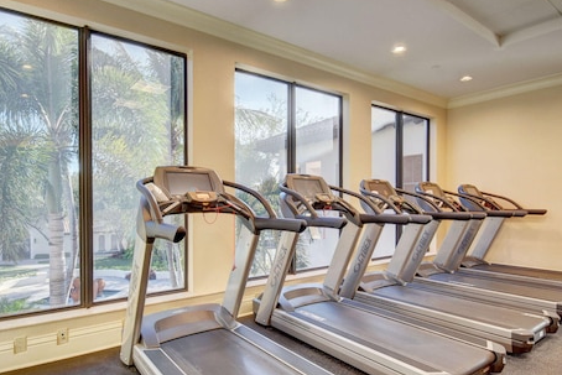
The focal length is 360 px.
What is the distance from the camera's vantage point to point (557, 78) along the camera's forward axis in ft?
19.1

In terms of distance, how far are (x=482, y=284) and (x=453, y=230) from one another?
90 cm

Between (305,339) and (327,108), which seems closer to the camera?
(305,339)

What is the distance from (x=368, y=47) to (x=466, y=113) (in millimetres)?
3312

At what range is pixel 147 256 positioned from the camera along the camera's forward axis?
99.1 inches

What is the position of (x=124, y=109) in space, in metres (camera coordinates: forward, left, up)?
(3.58, 1.57, 0.77)

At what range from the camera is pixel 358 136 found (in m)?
5.50

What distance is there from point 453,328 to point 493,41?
141 inches

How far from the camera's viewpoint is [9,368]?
8.69 ft

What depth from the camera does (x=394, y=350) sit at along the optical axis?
263 centimetres

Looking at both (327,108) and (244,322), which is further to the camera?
(327,108)

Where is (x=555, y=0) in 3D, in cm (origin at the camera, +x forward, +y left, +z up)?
(397, -293, 198)

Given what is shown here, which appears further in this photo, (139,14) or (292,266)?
(292,266)

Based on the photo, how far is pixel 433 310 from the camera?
3590mm

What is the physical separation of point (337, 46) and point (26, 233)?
13.2ft

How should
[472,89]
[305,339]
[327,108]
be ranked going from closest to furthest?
[305,339] < [327,108] < [472,89]

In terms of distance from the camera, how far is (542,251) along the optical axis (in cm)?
589

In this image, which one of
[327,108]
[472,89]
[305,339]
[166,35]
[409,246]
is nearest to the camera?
[305,339]

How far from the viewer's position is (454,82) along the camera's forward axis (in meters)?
6.13

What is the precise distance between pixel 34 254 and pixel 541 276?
6.39 meters

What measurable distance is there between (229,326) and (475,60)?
4.89 meters

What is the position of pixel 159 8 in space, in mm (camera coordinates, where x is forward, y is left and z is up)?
(3609, 1211, 1769)

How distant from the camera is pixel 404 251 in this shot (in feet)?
15.1
